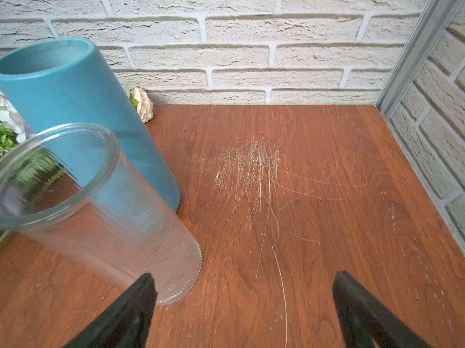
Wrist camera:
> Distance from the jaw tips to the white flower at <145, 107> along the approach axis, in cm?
37.7 centimeters
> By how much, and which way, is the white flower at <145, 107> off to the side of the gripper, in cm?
Left 20.6 centimeters
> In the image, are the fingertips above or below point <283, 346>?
Above
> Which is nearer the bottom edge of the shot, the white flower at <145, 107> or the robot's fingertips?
The robot's fingertips
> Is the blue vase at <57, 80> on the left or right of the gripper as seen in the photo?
Left
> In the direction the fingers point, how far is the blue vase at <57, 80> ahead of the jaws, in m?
0.090 meters
